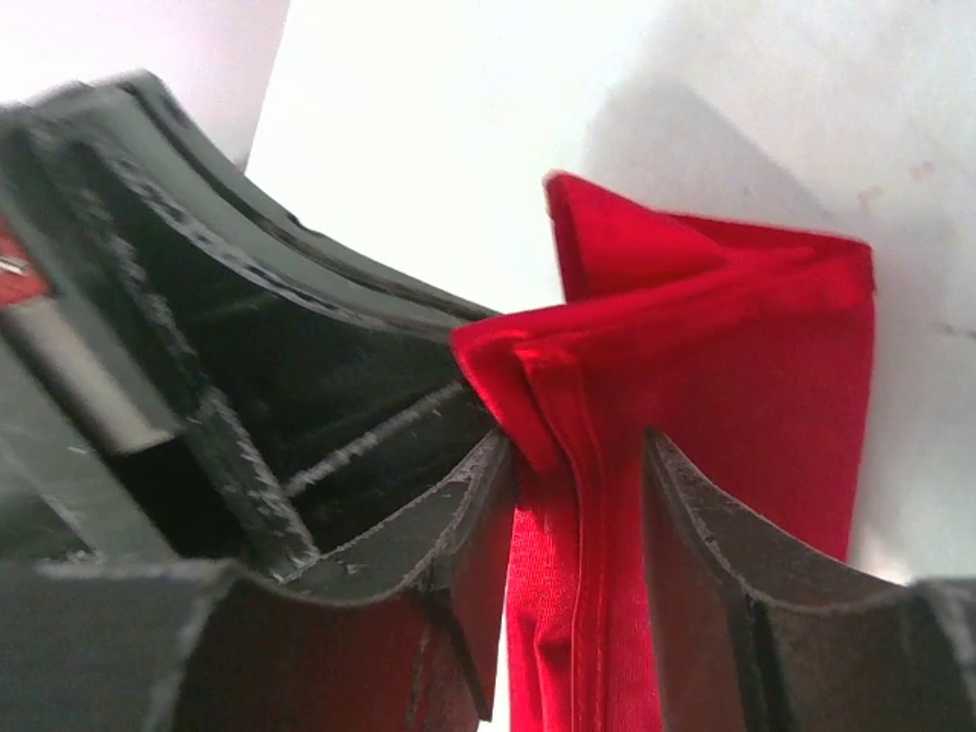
Q: Sighting down the gripper, is the red cloth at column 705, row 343 within 47 mm of that line?
A: yes
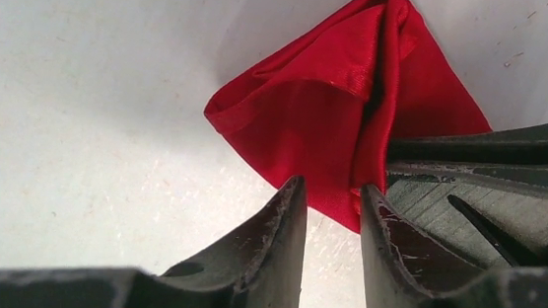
Q: Sighting down the gripper, is the red cloth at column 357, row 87 within 15 mm of that line?
A: no
